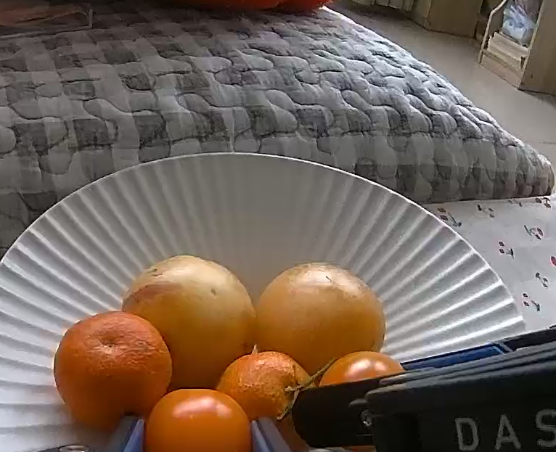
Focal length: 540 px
Please report the distance between the lens and the grey quilted cushion located at x=104, y=112. [metres] 0.257 meters.
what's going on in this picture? a gripper is reaching over a white dish of round orange and pale yellow produce, with a grey checked quilted thing behind it.
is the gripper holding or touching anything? it's right up against the shiny orange produce, but it's not clear whether it has a grip on any.
Looking at this photo, what's the depth of the smooth orange fruit located at x=197, y=449 in metres? 0.138 meters.
Tell me the depth offset from the spot at pixel x=154, y=279 to the white ribbed plate located at x=250, y=213. [metres] 0.069 meters.
Estimate how far from the lens the spot at pixel x=208, y=33 is. [metres] 0.340 meters.
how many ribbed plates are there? just one
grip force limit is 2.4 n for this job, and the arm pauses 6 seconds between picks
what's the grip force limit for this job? 2.4 n
